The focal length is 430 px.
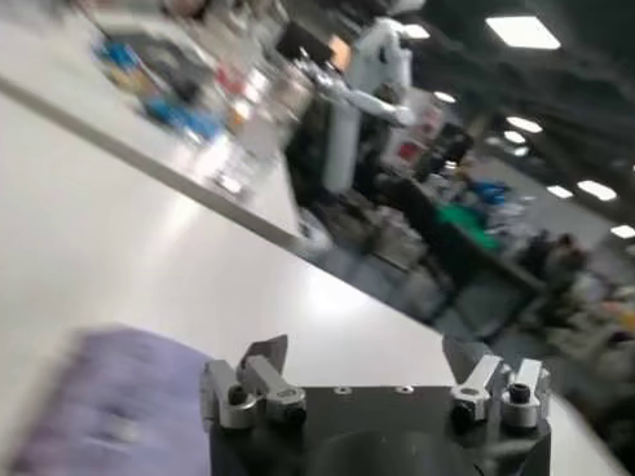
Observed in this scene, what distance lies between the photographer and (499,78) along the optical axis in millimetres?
6895

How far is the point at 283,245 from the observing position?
66.1 centimetres

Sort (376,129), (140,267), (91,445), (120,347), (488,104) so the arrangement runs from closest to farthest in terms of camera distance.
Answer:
(91,445)
(120,347)
(140,267)
(376,129)
(488,104)

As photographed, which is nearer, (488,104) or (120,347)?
(120,347)

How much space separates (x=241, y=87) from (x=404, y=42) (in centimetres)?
151.3

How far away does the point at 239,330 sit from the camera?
386 millimetres

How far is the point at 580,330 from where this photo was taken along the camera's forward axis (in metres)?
4.466

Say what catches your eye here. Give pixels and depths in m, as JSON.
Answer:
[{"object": "purple shirt", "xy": [118, 409], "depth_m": 0.242}]

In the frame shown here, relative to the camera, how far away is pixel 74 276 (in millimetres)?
322

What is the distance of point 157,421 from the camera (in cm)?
25.0

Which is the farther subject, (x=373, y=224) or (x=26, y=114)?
(x=373, y=224)

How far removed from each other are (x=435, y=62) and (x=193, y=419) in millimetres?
7958

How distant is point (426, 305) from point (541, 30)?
4.260m

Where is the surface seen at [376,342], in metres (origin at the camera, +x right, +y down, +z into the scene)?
(0.074, 0.129, 0.525)

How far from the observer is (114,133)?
1.886 feet

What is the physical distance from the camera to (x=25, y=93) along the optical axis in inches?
20.95

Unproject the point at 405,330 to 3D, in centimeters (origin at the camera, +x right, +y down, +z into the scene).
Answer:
(12.7, 13.3, 60.8)

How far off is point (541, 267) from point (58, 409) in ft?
17.461
